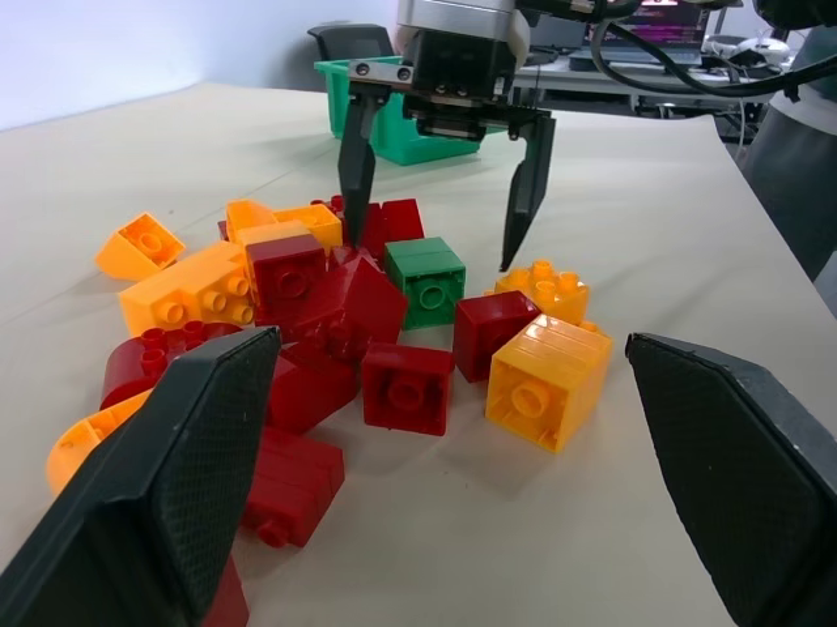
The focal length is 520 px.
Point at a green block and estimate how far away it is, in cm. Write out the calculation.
Location: (427, 278)
Endpoints: (421, 239), (433, 326)
Span in pixels = sqrt((433 - 421)^2 + (326 - 239)^2) = 88 px
Physical span ≈ 4.1 cm
Depth = focal length * physical span / span in pixels = 520 * 4.1 / 88 = 24.2 cm
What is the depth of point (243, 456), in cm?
8.1
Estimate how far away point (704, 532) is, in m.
0.076
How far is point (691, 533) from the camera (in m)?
0.080
